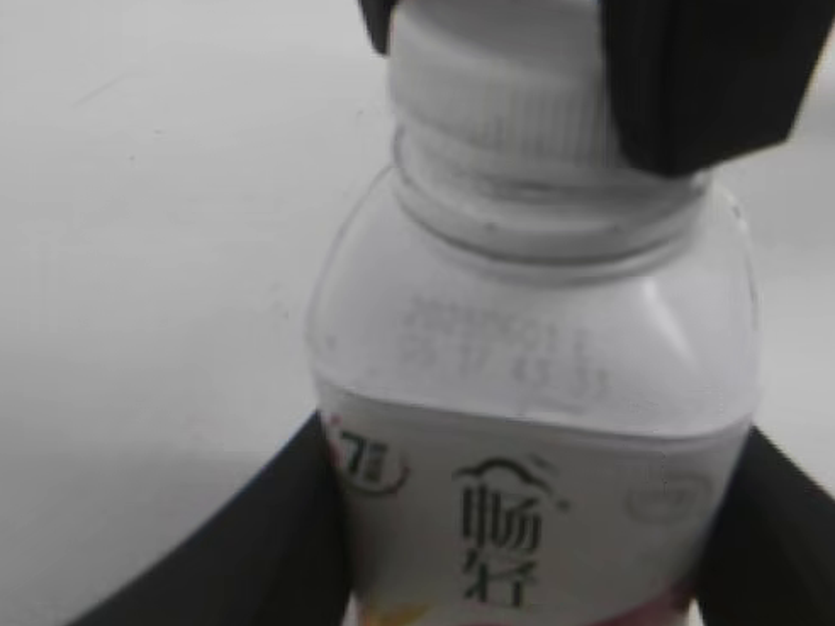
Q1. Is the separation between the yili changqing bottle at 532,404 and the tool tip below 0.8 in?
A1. No.

